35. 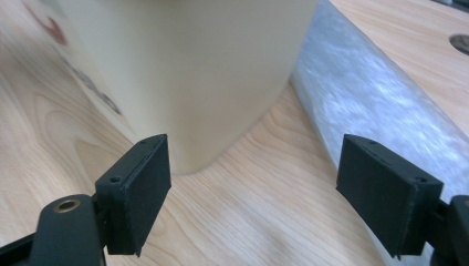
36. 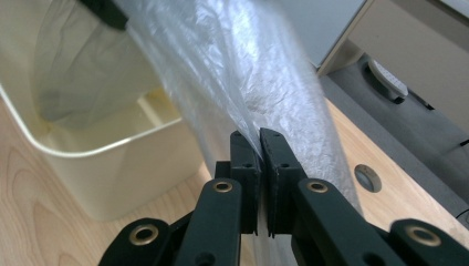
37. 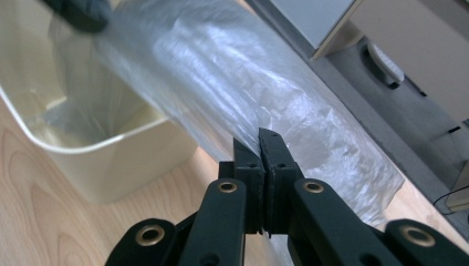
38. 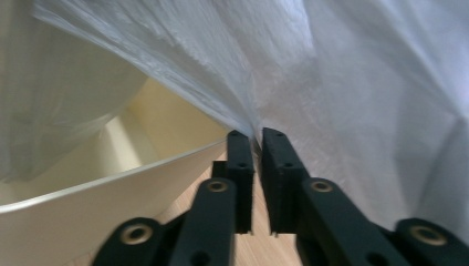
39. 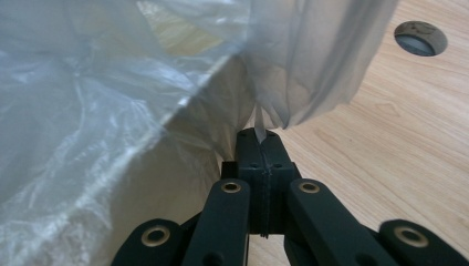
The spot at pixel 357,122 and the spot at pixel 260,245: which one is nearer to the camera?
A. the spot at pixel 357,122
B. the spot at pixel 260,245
B.
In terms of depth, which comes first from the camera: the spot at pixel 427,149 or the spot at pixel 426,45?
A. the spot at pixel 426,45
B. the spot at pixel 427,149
B.
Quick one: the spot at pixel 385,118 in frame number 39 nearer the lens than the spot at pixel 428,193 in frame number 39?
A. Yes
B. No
B.
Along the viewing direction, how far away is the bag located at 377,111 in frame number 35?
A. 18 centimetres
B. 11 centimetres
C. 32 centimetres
A.
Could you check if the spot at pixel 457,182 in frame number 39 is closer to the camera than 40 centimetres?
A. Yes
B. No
A.
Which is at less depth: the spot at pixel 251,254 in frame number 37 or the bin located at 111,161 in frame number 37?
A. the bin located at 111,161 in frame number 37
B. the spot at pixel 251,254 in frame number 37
A.
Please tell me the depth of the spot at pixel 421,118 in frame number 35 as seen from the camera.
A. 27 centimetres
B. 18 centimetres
B.
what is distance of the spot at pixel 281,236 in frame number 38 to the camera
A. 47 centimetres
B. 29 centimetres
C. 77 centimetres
B.
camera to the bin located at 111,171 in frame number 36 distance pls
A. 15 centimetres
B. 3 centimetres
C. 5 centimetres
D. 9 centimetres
A.
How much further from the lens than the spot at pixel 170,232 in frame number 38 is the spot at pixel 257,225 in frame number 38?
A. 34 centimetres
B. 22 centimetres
B.
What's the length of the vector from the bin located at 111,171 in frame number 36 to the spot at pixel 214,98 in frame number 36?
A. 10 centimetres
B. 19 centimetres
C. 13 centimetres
A.
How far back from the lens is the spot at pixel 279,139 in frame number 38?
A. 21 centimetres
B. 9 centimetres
B.
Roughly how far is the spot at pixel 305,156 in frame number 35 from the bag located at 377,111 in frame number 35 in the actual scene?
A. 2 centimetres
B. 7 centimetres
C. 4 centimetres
B.
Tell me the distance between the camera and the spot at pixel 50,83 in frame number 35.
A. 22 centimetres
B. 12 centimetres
A.
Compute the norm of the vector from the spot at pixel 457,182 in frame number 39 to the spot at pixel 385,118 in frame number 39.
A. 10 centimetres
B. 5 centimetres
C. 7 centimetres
C.
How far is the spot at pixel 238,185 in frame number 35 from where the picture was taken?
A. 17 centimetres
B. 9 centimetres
A.
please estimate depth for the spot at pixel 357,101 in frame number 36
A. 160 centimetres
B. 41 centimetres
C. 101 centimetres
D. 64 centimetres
A.
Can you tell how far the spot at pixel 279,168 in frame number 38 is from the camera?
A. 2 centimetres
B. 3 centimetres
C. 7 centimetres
C.
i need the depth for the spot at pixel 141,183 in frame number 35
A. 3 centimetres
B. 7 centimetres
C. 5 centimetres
B.
